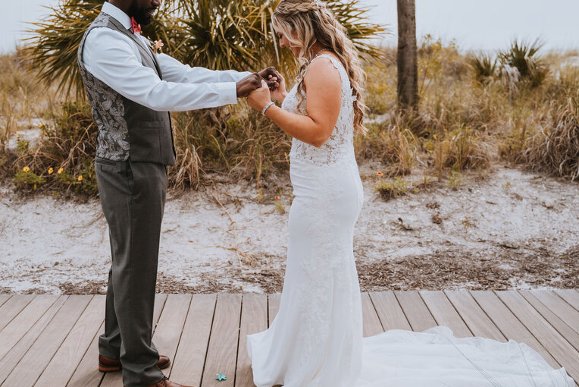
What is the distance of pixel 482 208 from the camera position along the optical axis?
588 cm

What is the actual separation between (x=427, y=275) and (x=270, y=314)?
156 cm

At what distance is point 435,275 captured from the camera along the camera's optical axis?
469 centimetres

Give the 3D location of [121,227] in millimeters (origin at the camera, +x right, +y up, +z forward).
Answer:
(-731, -146, 2557)

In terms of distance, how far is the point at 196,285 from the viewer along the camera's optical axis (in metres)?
4.50

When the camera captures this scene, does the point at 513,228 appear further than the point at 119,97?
Yes

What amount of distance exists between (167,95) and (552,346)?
244 centimetres

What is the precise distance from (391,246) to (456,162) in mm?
1692

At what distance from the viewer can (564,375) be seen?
116 inches

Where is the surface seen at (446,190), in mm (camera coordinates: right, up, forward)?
(1571, 33, 6111)

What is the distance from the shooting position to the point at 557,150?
646 cm

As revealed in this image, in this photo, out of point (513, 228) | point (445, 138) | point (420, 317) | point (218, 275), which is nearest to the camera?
point (420, 317)

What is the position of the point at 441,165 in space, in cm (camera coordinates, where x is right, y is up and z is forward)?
(159, 30, 640)

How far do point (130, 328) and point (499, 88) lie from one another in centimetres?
788

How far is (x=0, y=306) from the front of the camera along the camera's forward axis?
377 centimetres

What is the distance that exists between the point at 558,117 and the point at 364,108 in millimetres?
4420

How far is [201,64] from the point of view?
588 cm

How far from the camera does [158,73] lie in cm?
277

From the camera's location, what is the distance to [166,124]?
2.60m

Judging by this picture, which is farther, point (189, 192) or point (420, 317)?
point (189, 192)

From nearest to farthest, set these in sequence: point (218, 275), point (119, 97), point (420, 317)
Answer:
1. point (119, 97)
2. point (420, 317)
3. point (218, 275)

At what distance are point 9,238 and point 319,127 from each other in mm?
3988
